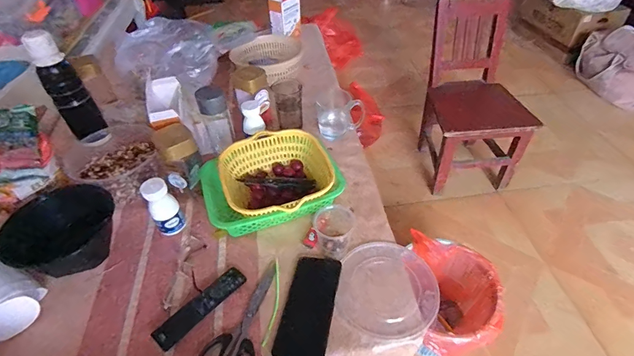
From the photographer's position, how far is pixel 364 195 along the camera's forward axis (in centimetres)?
72.6

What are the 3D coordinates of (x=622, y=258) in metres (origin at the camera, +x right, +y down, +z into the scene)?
(0.939, 0.248, 1.072)

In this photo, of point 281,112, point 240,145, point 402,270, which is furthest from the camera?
point 281,112

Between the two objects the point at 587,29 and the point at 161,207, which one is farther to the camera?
the point at 587,29

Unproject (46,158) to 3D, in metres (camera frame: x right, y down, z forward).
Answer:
(-0.482, -0.036, 0.665)

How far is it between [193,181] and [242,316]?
0.297 m

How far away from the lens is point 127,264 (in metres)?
0.634

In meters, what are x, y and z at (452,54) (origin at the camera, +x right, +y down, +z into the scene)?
(0.462, -0.421, 1.195)

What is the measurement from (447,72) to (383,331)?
98.1cm

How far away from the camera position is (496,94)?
124.0 cm

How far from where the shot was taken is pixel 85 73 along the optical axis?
33.87 inches

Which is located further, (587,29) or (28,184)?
(587,29)

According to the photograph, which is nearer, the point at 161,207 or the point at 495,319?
the point at 161,207

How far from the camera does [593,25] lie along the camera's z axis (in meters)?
1.749

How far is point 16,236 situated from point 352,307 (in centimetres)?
54.5

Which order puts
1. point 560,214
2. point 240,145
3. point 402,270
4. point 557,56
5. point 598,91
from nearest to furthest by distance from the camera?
1. point 402,270
2. point 240,145
3. point 560,214
4. point 598,91
5. point 557,56

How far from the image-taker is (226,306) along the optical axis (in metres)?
0.572

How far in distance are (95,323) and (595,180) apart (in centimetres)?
156.2

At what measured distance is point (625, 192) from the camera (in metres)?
1.307

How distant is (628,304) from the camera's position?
37.60 inches

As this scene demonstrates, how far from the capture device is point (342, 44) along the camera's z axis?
1909 mm

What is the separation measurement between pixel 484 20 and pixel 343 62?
849 millimetres

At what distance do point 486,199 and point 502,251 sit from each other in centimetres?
20.6
